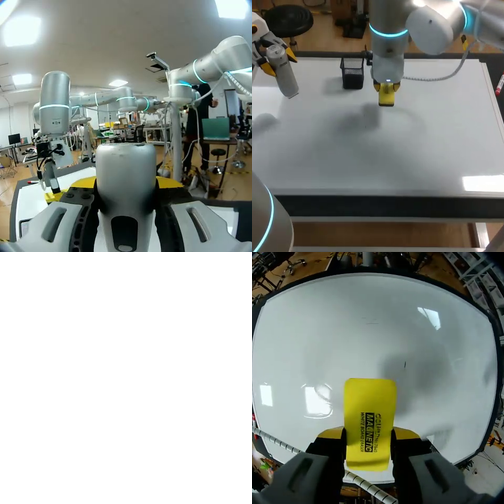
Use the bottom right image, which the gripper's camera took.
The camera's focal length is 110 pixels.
What is the depth value of the eraser at pixel column 370, row 404?

0.090 m.

How far into the scene is the spot at column 388, row 338, counting from the camera?

0.199 m.

Give the depth of the spot at column 415, row 345 relative to the camera.

0.204 m.

The spot at column 426, row 422 vs the spot at column 390, row 412, which is nearer the lens?

The spot at column 390, row 412.

i need the depth for the spot at column 382, row 376

0.202 m.

How far does the spot at column 288, row 433 lie from the point of view of this shot?

0.190 m.

